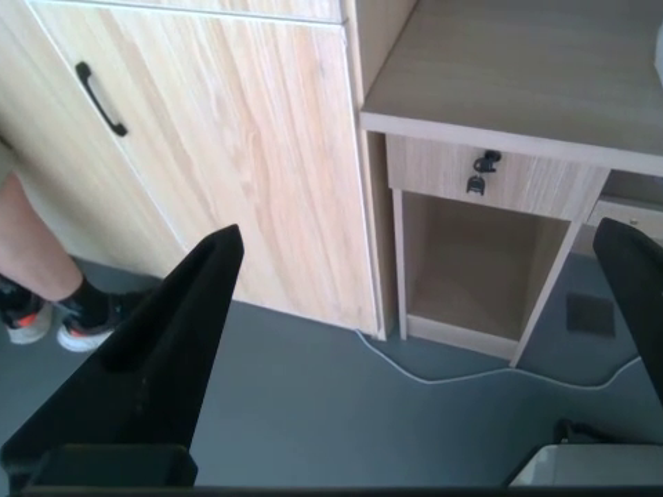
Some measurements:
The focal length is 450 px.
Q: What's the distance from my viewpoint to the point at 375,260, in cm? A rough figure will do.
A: Around 82 cm.
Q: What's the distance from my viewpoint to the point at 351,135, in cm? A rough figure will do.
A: Around 60 cm.
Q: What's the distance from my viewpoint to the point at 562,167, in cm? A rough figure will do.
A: Around 54 cm.
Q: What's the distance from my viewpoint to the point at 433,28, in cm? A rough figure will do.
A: Around 68 cm.
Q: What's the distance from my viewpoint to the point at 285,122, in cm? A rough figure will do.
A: Around 62 cm.
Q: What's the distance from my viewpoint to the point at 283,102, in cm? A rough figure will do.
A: Around 59 cm.
